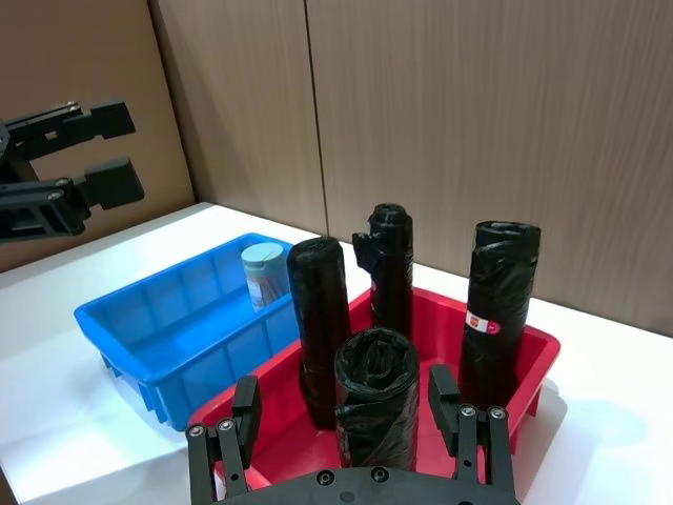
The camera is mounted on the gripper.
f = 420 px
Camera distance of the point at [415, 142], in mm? 532 millimetres
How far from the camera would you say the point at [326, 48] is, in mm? 565 millimetres
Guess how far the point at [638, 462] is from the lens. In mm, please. 309 millimetres
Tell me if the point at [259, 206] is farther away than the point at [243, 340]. yes
